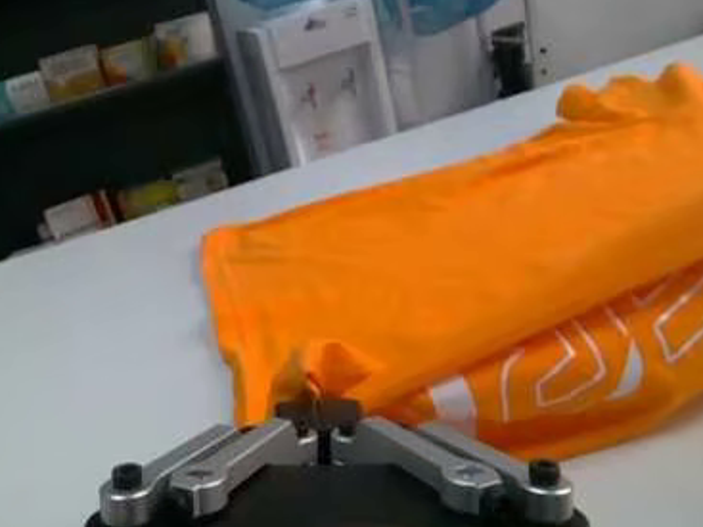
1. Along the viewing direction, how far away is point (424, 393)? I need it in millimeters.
282
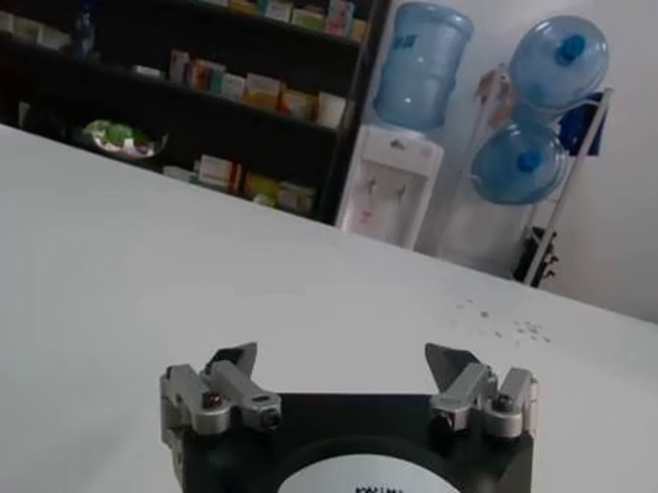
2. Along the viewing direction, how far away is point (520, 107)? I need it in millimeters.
1500
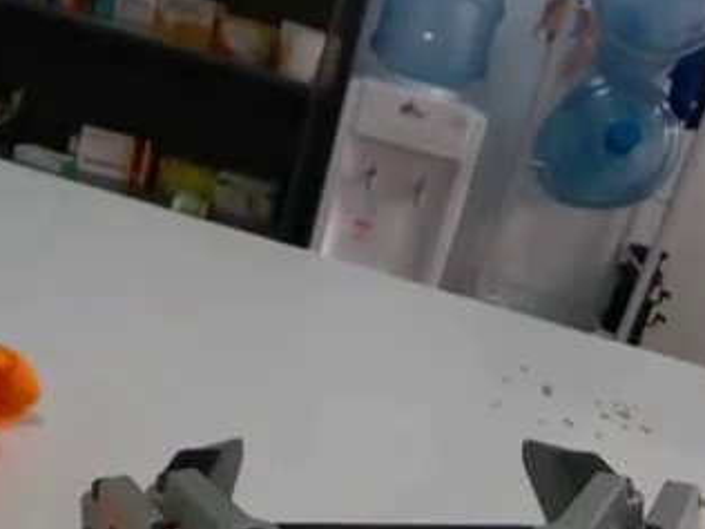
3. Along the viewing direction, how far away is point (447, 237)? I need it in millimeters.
1606
